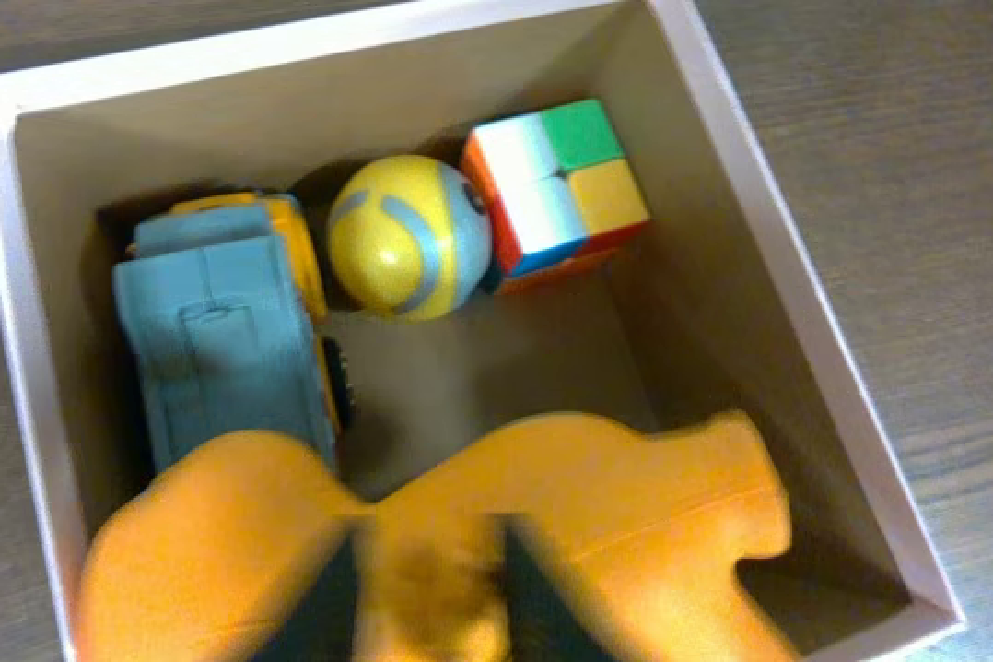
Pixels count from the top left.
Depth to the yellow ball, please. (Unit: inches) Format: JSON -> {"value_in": 7.5}
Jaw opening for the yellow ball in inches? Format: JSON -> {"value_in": 2.1}
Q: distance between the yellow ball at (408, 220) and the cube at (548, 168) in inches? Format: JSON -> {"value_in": 2.2}
